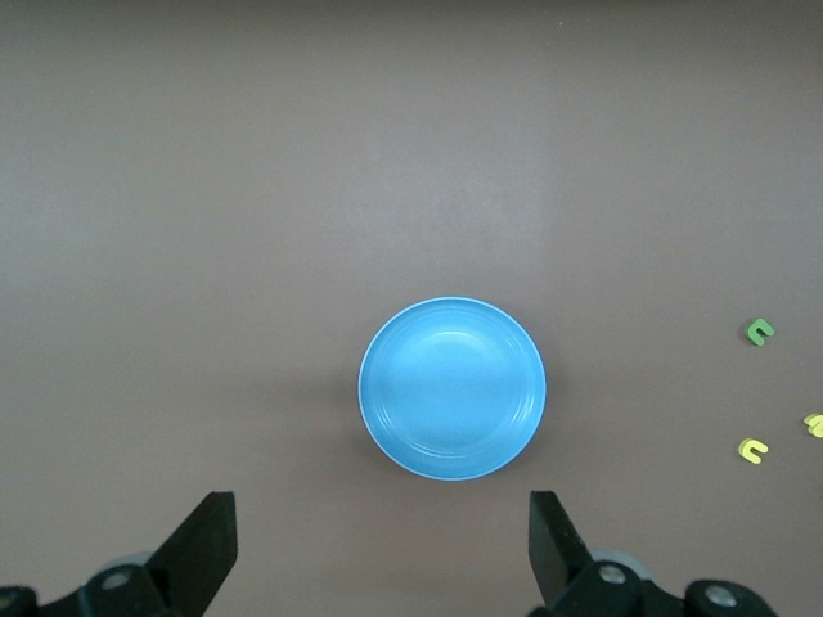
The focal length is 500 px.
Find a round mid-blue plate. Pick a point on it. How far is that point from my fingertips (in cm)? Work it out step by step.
Where the fingertips would meet: at (384, 502), depth ≈ 16.4 cm
Round mid-blue plate: at (453, 375), depth ≈ 54.0 cm
Ahead = object depth - fingertip depth = 54.0 - 16.4 = 37.6 cm
Right of the fingertips ≈ 5.1 cm
Down from the fingertips ≈ 0.5 cm
Straight-line distance = √(ahead² + right² + down²) = √(37.6² + 5.1² + 0.5²) = 37.9 cm
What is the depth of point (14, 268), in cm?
55.6
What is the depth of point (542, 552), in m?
0.133
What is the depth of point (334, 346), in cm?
55.0
